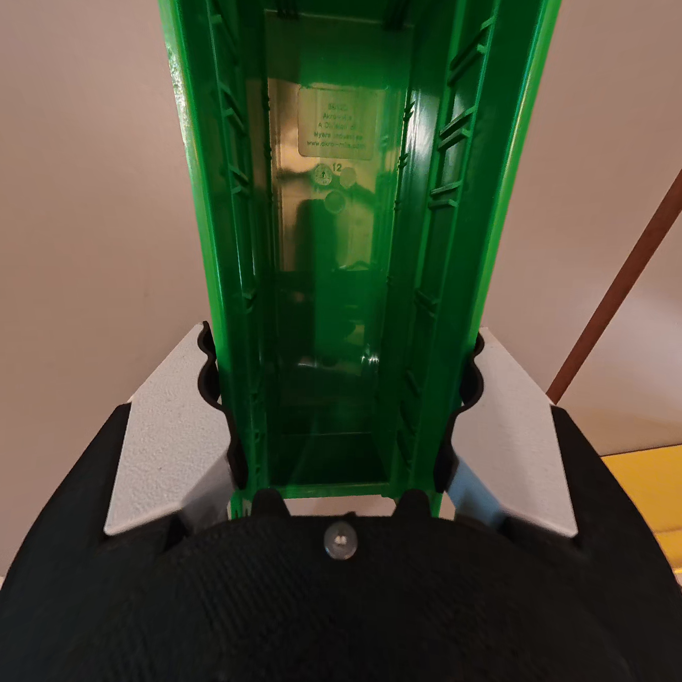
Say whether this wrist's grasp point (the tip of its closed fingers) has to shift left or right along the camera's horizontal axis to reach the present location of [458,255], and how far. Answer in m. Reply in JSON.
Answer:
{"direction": "right", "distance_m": 0.046}

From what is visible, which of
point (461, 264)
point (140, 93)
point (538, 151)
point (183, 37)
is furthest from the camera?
point (538, 151)

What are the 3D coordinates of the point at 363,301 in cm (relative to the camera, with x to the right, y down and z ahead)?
(1.5, -2.6, 18.8)

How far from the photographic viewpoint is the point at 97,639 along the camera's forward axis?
0.039m

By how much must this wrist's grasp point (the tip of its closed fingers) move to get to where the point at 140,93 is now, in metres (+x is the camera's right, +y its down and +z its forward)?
(-0.108, -0.119, 0.001)

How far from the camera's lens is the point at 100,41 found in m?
0.145

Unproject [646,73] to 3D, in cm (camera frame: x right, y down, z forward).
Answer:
(17.6, -15.4, 16.5)

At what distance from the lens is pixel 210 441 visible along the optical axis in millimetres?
71

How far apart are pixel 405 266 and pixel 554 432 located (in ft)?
0.359

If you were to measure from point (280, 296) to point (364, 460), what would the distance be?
128 millimetres

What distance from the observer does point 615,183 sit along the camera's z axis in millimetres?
187

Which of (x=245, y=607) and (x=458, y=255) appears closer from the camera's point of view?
(x=245, y=607)

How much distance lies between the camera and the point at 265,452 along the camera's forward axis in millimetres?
171

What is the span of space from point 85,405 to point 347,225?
0.787ft

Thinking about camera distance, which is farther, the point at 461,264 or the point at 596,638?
the point at 461,264

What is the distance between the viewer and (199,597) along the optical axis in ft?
0.142

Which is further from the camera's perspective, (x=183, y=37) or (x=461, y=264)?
(x=461, y=264)

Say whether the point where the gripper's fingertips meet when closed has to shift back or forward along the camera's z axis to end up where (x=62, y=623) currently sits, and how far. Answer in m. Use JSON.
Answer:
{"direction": "back", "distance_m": 0.109}

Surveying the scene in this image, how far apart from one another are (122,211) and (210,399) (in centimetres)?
16.0

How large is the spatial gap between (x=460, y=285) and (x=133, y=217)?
19.4 centimetres

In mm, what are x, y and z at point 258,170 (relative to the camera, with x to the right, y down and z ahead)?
(-39, -80, 135)

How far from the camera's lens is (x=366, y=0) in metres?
0.131

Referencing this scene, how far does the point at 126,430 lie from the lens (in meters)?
0.073

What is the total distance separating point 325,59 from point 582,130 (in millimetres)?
158

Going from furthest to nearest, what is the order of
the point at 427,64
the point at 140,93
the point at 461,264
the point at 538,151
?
the point at 538,151
the point at 140,93
the point at 427,64
the point at 461,264

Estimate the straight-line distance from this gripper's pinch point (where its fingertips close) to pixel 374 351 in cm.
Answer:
5.7

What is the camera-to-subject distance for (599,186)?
0.187 meters
